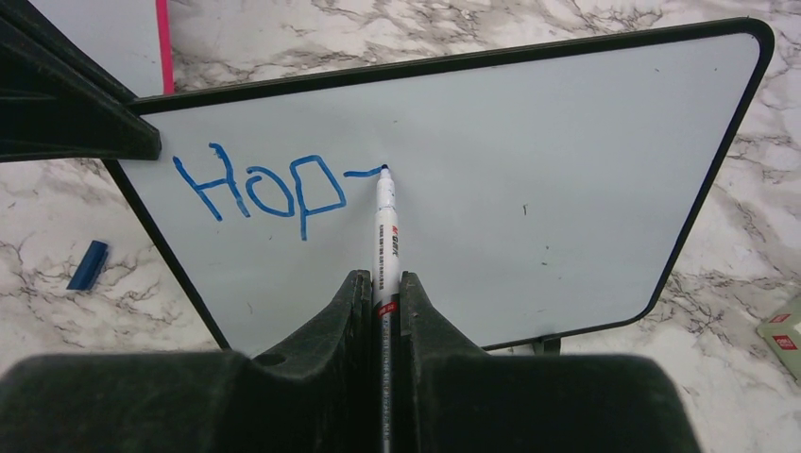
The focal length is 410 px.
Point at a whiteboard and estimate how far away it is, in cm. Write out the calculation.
Position in the image: (552, 153)
Opposite edges: (156, 243), (715, 170)
Size in the image = sqrt((715 - 156)^2 + (243 - 170)^2) = 564 px
Real size: about 29.6 cm
Depth = focal length * real size / size in the image = 410 * 29.6 / 564 = 21.5 cm
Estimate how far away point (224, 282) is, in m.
0.225
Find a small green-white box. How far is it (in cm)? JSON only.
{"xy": [779, 329], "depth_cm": 32.2}
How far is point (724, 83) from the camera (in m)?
0.190
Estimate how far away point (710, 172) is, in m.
0.223
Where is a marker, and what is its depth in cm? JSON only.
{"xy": [384, 263], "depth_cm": 14.7}
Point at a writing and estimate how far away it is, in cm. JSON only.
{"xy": [257, 172], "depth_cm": 18.6}
